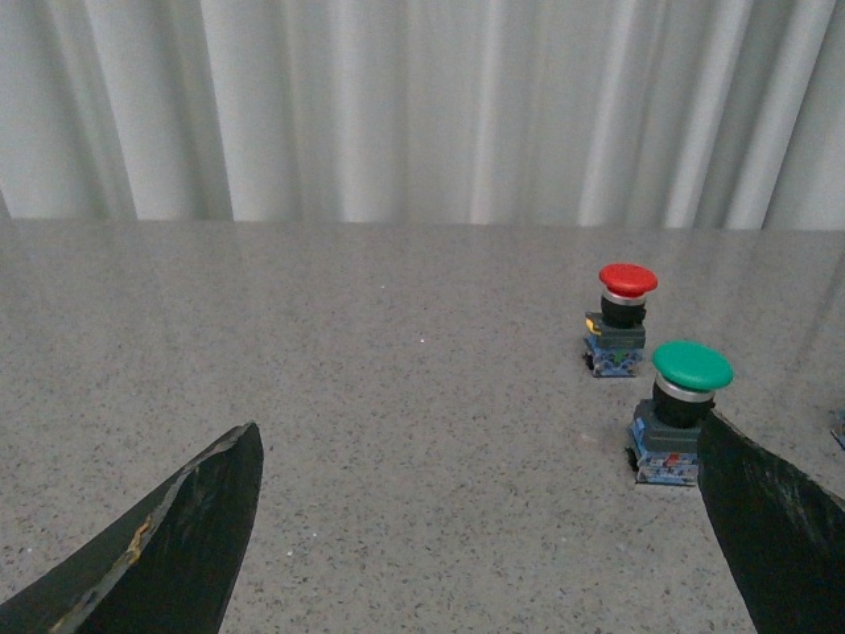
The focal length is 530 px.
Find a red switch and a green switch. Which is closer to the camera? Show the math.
Red switch: at (627, 279), depth ≈ 35.3 cm
Green switch: at (691, 367), depth ≈ 26.5 cm
Comparison: 26.5 < 35.3
Closer to the camera: green switch
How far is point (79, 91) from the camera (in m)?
0.64
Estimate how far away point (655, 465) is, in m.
0.29
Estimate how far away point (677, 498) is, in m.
0.29
